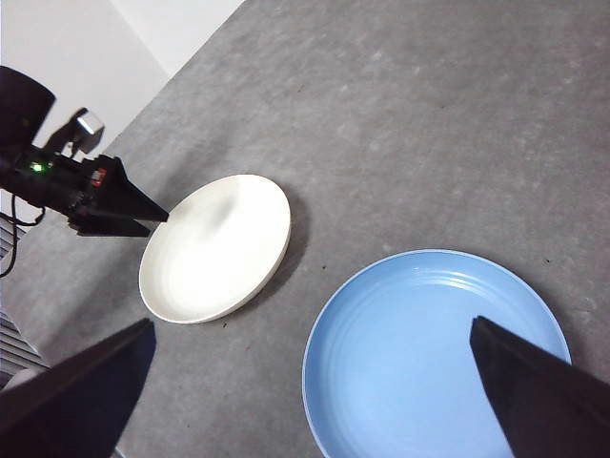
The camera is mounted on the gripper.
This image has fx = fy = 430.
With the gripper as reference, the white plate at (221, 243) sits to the left.
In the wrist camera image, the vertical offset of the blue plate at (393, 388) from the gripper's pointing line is 17 centimeters down.
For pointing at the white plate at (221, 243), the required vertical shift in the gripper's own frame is down.
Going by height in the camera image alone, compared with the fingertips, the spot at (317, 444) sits lower.
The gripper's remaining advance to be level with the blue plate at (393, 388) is 17 centimeters.
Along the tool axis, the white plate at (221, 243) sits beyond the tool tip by 37 centimeters.
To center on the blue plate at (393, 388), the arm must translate right.
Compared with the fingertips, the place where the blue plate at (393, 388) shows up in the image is lower.
